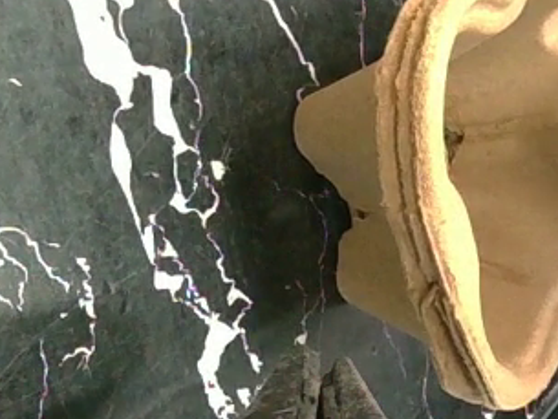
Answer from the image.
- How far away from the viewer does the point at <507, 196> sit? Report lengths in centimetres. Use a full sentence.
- From where the picture was taken, the point at <507, 196> is about 23.0 cm away.
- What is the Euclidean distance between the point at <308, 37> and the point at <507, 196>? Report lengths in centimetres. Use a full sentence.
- In the real scene, the point at <308, 37> and the point at <507, 196> are separated by 7.6 cm, point to point.
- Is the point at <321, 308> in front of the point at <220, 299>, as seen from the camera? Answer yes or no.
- no
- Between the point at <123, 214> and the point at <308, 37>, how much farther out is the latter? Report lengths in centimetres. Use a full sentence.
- Taking the point at <123, 214> as the reference, the point at <308, 37> is farther away by 4.5 cm.
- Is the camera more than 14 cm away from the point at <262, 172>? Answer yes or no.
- yes
